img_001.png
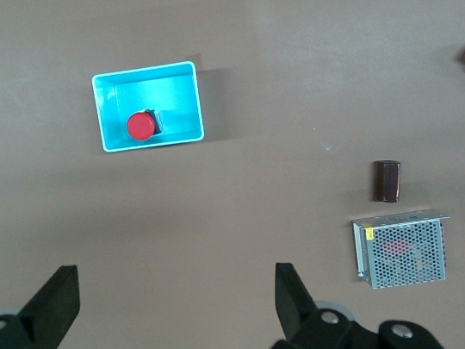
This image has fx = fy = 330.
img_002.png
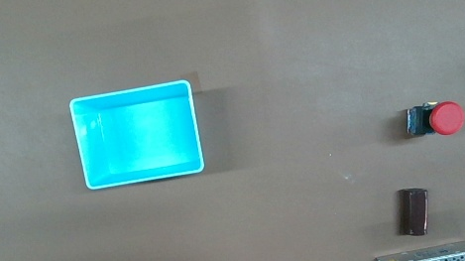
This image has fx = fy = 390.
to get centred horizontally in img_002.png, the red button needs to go left.
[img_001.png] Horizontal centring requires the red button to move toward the right.
